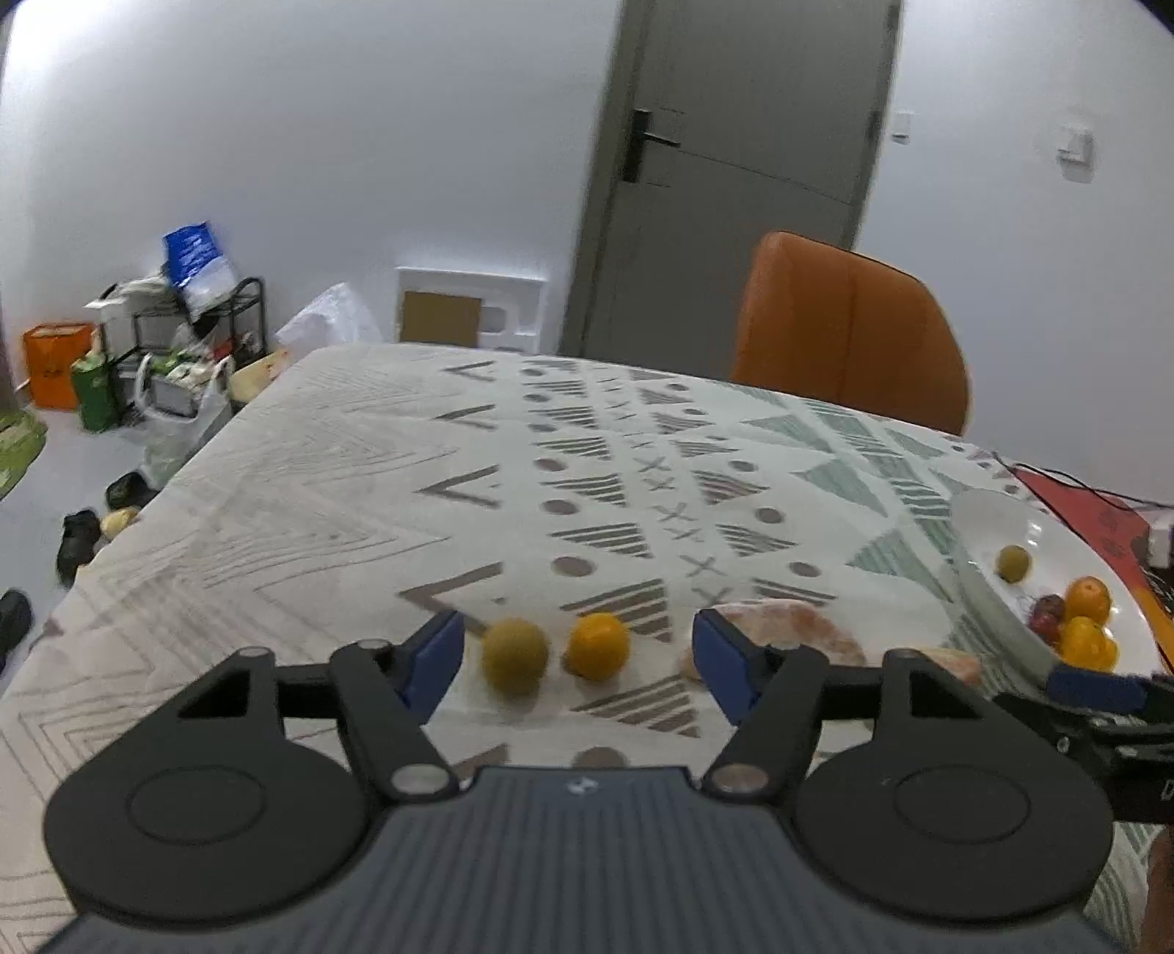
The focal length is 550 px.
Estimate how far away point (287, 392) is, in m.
0.35
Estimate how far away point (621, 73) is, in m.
1.21
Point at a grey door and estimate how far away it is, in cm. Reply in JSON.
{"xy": [742, 147], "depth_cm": 134.6}
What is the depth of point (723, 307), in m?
1.62
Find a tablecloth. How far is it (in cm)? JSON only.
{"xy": [309, 507], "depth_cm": 24.5}
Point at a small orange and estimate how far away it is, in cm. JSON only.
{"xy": [599, 646], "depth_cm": 19.4}
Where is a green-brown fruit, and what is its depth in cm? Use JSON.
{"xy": [516, 654], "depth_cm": 18.0}
